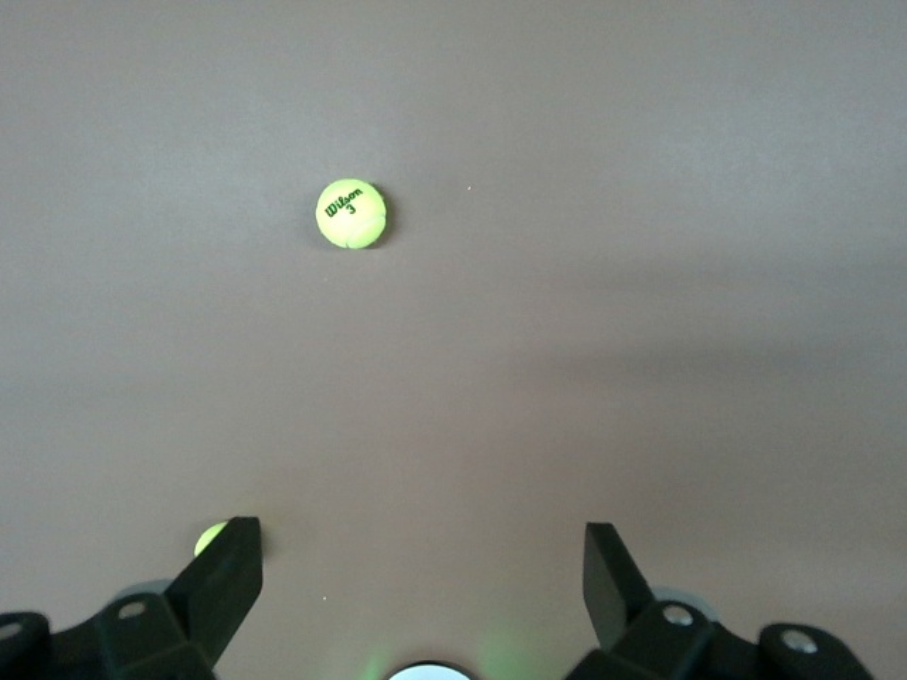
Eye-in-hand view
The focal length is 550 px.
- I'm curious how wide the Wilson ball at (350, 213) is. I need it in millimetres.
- 66 millimetres.
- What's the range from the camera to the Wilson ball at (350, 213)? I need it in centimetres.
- 52.1 centimetres.
